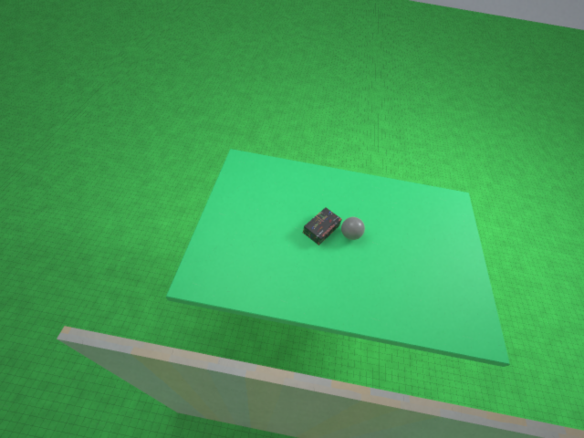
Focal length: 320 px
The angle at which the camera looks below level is 53 degrees.
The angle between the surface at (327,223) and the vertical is 90 degrees.
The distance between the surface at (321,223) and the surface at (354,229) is 0.105 m.
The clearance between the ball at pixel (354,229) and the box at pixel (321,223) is 0.010 m.
